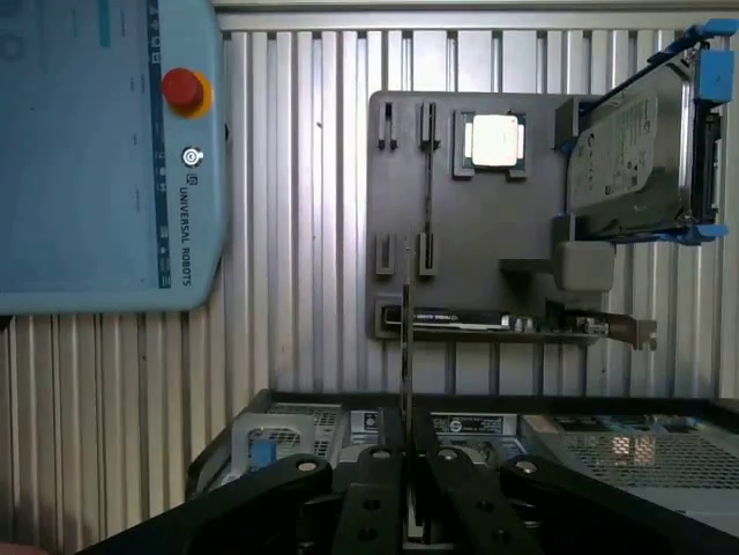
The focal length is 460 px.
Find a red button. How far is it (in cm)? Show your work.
Pixel: (183, 91)
Edge pixels: (183, 68), (183, 110)
Span in the image = 110 - 68 = 42 px
Real span ≈ 3.0 cm
Depth = focal length · real span / span in the image = 460 · 3.0 / 42 = 32.9 cm
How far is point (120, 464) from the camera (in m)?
0.414
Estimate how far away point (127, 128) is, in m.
0.368
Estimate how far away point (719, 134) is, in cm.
24.6
